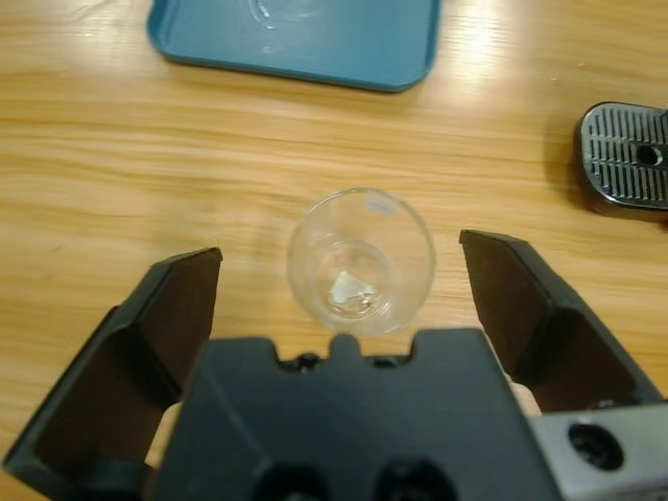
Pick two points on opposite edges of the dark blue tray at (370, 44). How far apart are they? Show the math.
True size ≈ 23.0 cm
Edges: (154, 45), (435, 45)
Apparent size = 435 - 154 = 281 px
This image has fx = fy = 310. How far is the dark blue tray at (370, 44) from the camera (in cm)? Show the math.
Depth = focal length * true size / apparent size = 310 * 23.0 / 281 = 25.4 cm
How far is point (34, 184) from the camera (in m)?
0.238
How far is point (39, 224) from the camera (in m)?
0.233
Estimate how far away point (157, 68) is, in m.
0.255
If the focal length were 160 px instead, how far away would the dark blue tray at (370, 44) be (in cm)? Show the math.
Depth = focal length * true size / apparent size = 160 * 23.0 / 281 = 13.1 cm
